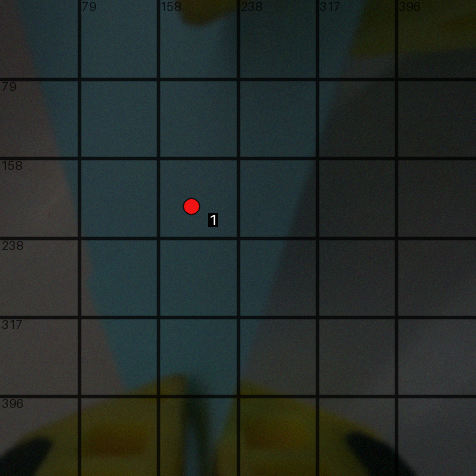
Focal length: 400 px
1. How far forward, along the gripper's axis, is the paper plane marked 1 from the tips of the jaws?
3.1 cm.
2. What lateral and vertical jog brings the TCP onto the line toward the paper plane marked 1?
Left 0.2 cm, up 3.5 cm.
